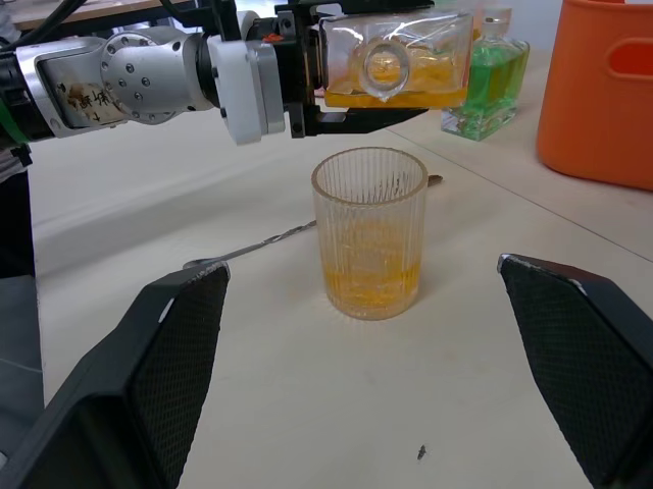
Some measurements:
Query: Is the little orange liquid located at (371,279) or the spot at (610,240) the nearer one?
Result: the little orange liquid located at (371,279)
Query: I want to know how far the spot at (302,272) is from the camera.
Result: around 305 mm
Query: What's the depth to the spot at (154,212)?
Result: around 381 mm
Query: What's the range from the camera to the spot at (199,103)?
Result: around 254 mm
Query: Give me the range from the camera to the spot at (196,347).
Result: around 79 mm
